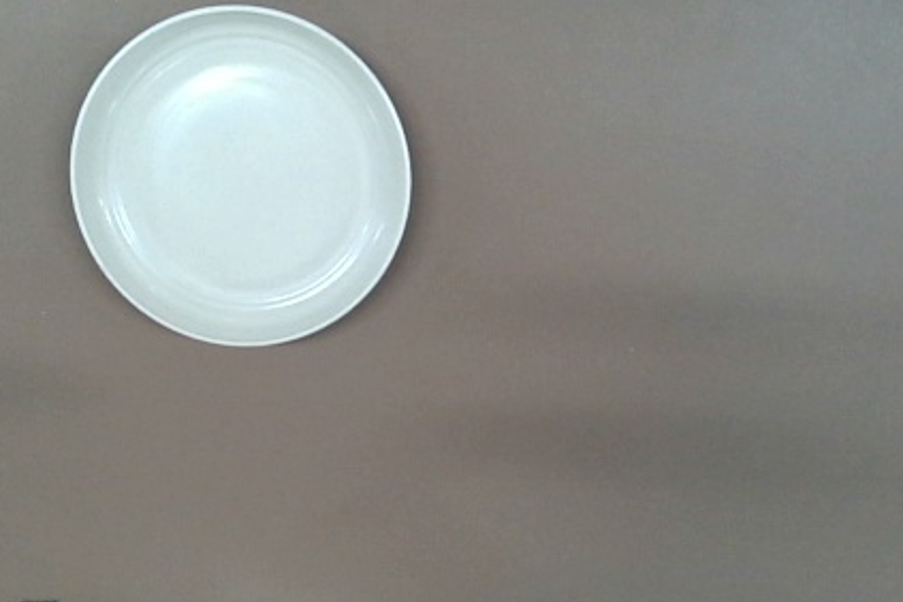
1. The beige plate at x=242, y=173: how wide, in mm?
About 200 millimeters.
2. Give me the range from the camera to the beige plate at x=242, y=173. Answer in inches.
About 19.7 inches.
